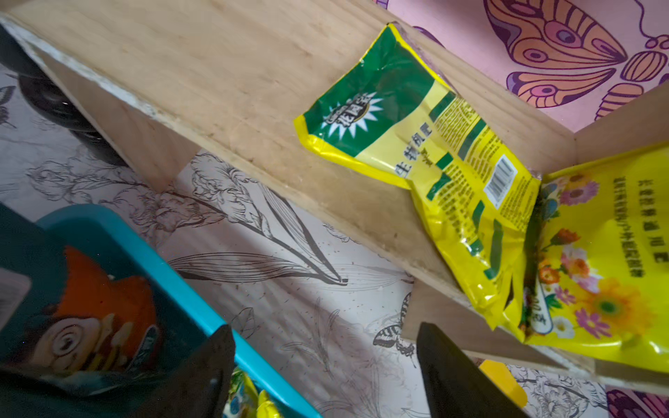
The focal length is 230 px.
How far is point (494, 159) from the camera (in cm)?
15.7
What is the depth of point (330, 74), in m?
0.166
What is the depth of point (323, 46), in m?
0.175
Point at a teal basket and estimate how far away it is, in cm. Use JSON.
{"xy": [91, 228], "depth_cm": 19.6}
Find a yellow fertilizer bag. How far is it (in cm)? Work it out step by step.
Position in the image: (391, 124)
Opposite edges: (342, 77), (522, 252)
Apparent span = √((522 - 342)² + (252 - 77)²) = 251 px
Physical span ≈ 14.1 cm
Distance from the camera = focal length × physical span / apparent span = 230 × 14.1 / 251 = 12.9 cm
